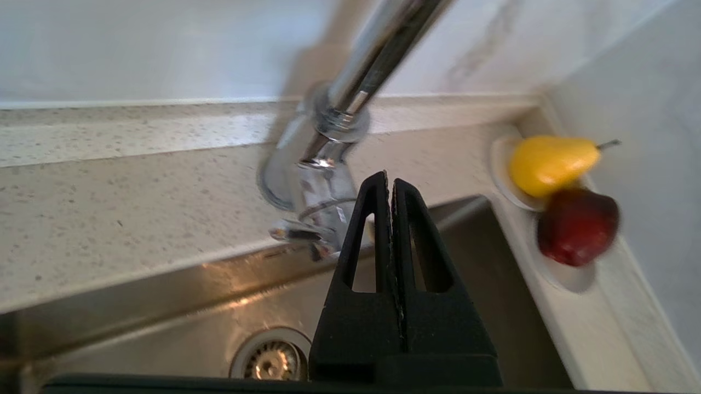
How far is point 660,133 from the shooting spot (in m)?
0.400

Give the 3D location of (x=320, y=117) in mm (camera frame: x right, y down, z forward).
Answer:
(-21, -57, 241)

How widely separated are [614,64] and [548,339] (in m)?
0.340

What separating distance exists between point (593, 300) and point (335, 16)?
0.447 meters

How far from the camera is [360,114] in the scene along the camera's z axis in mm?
236

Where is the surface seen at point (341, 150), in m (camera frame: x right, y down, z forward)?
(-0.007, -0.036, 0.246)

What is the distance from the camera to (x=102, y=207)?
24.5cm

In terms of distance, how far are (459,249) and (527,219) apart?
0.100 m

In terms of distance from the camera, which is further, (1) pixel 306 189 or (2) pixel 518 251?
(2) pixel 518 251

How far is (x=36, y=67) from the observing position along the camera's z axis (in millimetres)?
191

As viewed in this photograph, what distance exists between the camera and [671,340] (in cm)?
42.0

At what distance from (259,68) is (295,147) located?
0.202 feet

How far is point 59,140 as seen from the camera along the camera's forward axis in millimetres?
229

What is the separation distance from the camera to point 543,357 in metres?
0.427

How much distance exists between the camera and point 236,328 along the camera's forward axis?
450 millimetres

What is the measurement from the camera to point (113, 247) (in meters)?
0.238

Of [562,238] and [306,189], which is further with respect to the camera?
[562,238]

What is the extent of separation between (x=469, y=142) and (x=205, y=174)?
32.9 cm

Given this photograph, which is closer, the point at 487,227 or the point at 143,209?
the point at 143,209

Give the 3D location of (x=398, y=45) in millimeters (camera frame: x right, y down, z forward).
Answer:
(26, -87, 199)

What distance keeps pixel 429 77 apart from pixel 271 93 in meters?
0.161
